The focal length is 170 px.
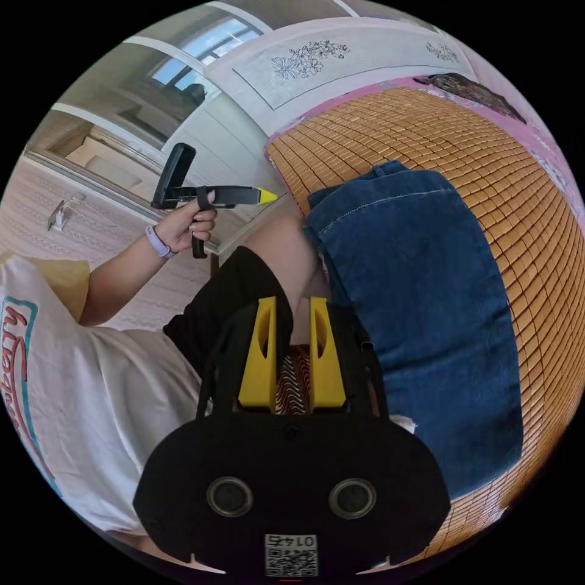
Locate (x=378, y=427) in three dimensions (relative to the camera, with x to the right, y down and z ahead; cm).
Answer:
(2.8, 4.2, 4.3)

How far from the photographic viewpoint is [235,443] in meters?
0.04

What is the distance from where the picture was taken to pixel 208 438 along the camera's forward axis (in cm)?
4.0

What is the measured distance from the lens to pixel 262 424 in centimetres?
4.6

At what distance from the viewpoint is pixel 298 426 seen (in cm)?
4.6

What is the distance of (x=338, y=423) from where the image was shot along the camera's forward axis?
0.05 metres

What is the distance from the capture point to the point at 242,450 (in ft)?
0.13

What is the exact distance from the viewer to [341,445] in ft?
0.13

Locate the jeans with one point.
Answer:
(414,293)

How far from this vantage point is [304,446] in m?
0.04
